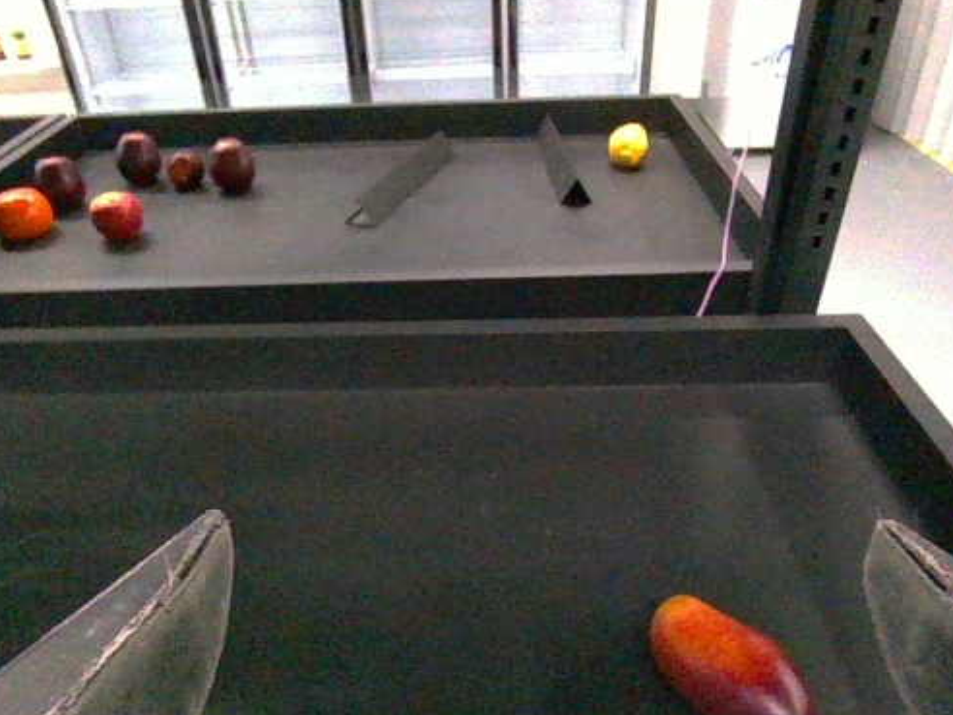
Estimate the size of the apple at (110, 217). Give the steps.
Physical size ≈ 7.3 cm
Edge pixels: (90, 217), (142, 217)
Size in pixels = 142 - 90 = 52 px
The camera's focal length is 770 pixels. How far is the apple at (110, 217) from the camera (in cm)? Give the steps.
Distance = focal length × physical size / size in pixels = 770 × 7.3 / 52 = 108.1 cm
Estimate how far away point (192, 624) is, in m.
0.09
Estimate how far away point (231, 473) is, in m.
0.72
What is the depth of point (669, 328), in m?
0.78
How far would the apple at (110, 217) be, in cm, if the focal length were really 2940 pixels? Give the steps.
Distance = focal length × physical size / size in pixels = 2940 × 7.3 / 52 = 412.7 cm
